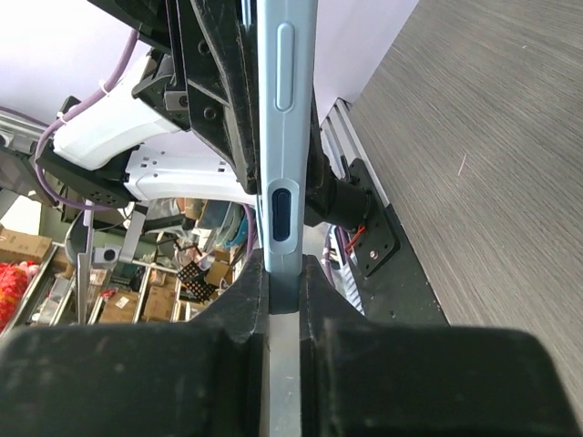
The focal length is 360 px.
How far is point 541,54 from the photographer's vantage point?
1.071ft

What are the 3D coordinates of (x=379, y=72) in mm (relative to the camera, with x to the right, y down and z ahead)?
(147, -248, 603)

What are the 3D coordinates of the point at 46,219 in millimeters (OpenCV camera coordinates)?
(-2720, 20, 3890)

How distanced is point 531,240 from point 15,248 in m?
4.410

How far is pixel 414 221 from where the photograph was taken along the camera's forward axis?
420 mm

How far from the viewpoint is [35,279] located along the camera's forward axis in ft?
11.050

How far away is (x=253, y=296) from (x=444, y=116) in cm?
40.8

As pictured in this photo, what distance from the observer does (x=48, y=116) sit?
2.231 ft

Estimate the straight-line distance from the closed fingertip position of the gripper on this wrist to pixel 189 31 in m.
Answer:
0.112

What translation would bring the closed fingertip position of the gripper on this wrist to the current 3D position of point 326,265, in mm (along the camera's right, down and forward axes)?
(55, 56, 408)

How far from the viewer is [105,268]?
2.582 feet

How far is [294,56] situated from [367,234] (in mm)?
424

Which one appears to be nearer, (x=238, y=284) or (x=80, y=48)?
(x=238, y=284)

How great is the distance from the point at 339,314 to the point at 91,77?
0.715 m

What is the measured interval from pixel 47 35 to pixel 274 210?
68.4 centimetres

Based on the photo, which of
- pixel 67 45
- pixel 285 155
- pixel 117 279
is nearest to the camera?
pixel 285 155

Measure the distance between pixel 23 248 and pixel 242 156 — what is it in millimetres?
4387

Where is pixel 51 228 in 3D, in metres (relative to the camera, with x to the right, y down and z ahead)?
(-2.637, 0.119, 3.857)

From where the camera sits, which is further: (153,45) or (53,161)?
(53,161)

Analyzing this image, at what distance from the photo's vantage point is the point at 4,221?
3676 millimetres

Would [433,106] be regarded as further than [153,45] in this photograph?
Yes

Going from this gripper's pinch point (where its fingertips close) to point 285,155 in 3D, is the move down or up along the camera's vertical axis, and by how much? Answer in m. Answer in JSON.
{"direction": "up", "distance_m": 0.033}

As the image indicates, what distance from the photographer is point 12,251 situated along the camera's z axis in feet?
11.501

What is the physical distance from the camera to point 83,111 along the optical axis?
0.381 meters

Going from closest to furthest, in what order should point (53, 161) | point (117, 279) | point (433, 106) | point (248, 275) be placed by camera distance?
point (248, 275), point (53, 161), point (433, 106), point (117, 279)

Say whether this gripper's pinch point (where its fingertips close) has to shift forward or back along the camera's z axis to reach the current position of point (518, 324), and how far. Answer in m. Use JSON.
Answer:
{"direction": "forward", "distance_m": 0.126}

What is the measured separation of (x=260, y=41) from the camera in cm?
7.3
